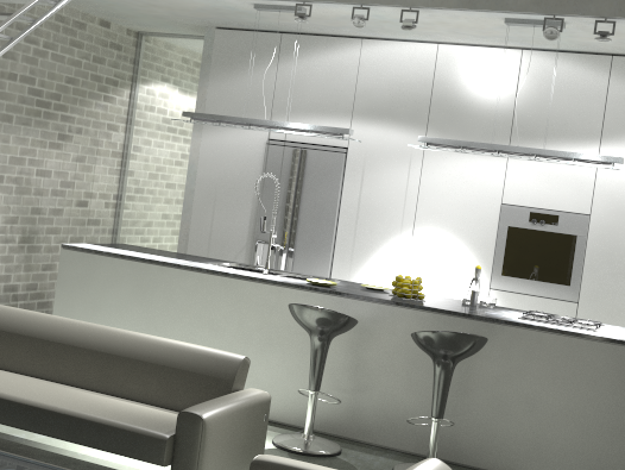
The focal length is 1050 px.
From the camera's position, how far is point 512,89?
8653 mm

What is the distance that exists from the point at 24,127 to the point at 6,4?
1091mm

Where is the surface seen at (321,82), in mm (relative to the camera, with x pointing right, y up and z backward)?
(76, 1336, -9240)

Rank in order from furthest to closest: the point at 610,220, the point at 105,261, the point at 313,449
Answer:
the point at 610,220
the point at 105,261
the point at 313,449

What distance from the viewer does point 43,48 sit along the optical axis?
918cm

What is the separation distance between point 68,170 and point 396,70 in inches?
127

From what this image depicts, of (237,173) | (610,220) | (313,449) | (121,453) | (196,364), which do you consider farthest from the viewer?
(237,173)

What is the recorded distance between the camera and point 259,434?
5575mm

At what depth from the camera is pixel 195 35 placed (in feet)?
34.0

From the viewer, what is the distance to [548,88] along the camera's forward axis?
856 centimetres

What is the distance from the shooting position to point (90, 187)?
33.5 feet

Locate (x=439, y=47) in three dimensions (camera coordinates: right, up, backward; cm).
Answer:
(106, 157, -887)

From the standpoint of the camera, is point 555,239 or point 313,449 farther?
point 555,239

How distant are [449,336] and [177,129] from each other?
5.04 metres

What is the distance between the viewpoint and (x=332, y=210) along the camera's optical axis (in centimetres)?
915

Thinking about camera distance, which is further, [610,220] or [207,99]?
[207,99]

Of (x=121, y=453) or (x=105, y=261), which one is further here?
(x=105, y=261)

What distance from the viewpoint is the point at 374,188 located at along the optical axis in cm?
906

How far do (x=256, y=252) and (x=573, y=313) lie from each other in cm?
276

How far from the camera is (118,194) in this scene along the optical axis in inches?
422

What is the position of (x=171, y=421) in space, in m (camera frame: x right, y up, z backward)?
(-0.70, -0.93, -5.22)

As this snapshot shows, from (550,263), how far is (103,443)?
181 inches

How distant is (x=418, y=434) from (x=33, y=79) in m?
4.65
